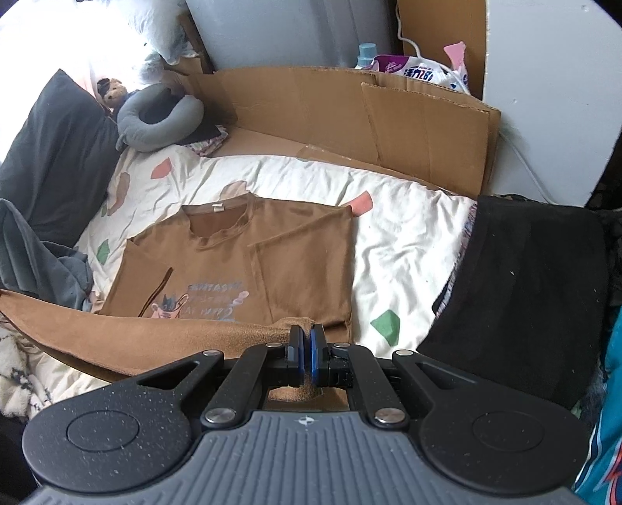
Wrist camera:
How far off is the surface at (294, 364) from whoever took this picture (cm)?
Roughly 9.4 cm.
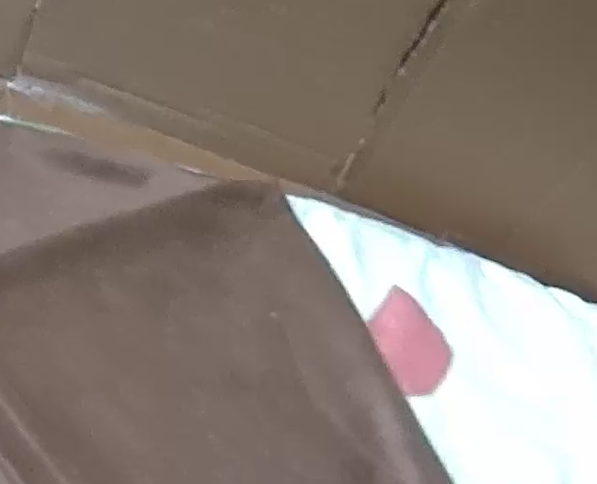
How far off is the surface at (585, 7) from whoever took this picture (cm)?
Roughly 32.3 cm.
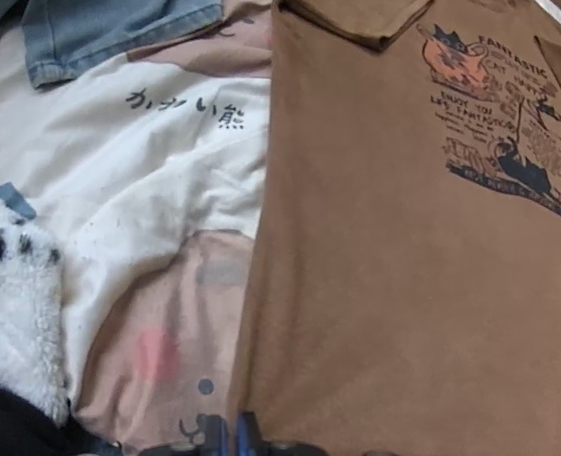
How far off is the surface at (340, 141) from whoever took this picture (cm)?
Roughly 30.2 cm.
